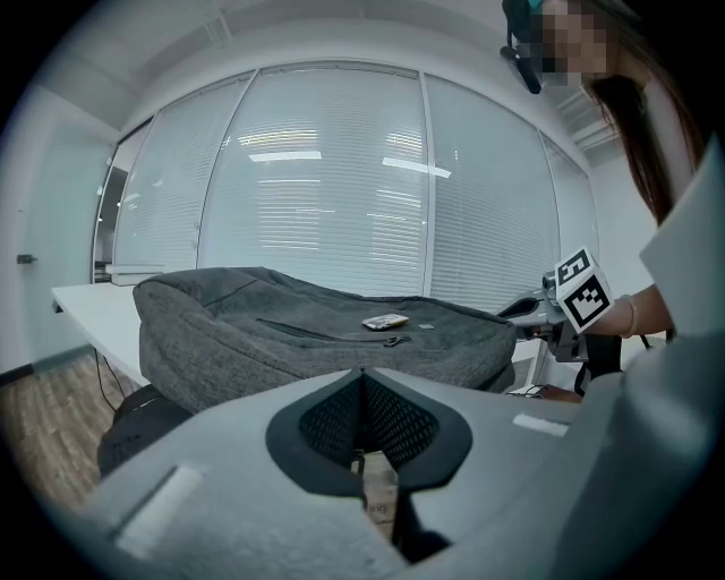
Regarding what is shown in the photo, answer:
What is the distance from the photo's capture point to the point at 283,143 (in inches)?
25.37

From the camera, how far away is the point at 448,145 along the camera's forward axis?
69.6 cm

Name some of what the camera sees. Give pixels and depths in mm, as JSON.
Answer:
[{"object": "bag", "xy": [329, 329], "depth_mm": 193}]

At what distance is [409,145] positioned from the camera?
2.272 ft

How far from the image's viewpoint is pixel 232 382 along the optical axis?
0.07 metres

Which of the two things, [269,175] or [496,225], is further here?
[496,225]

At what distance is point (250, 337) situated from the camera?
4.63 inches

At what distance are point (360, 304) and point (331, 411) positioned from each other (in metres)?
0.29

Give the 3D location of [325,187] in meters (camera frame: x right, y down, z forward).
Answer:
(-0.163, -0.441, 0.685)

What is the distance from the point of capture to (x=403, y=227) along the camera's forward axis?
726 millimetres

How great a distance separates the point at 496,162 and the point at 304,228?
1161mm

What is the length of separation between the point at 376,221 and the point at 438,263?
13.36 inches

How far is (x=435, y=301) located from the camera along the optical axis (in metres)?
0.35

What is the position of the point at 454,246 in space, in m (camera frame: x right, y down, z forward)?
(0.436, -0.192, 0.739)

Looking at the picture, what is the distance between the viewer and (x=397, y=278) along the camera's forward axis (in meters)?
0.74

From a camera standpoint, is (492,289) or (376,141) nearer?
(376,141)

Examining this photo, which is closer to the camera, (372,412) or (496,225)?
(372,412)

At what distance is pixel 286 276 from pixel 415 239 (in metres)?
0.58
